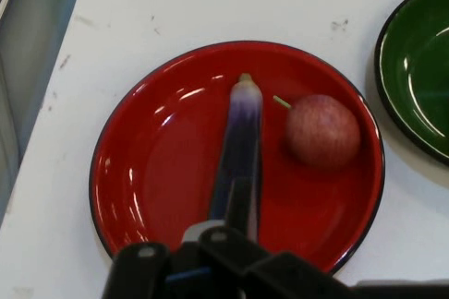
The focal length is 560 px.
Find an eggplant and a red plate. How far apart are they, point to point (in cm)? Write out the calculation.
Eggplant: at (239, 151), depth ≈ 46.0 cm
Red plate: at (152, 169), depth ≈ 49.8 cm
Gap in the image plane ≈ 8.2 cm
Depth gap = 49.8 − 46.0 = 3.8 cm
Straight-line distance = √(gap in the image plane² + depth gap²) = √(8.2² + 3.8²) = 9.0 cm
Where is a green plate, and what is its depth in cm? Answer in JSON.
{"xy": [421, 72], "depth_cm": 52.7}
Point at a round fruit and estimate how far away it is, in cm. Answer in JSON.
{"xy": [322, 131], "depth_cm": 44.5}
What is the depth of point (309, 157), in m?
0.456
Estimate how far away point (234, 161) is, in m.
0.456
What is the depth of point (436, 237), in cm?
44.7
